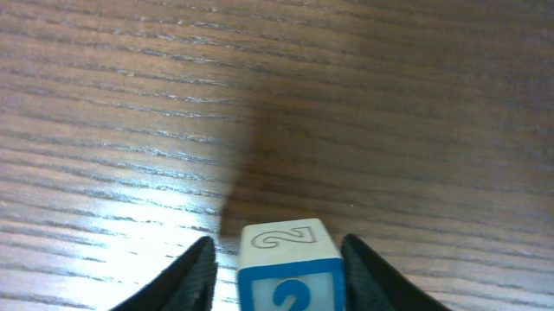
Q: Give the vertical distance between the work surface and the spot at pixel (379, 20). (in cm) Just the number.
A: 0.0
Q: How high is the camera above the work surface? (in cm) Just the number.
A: 10.2
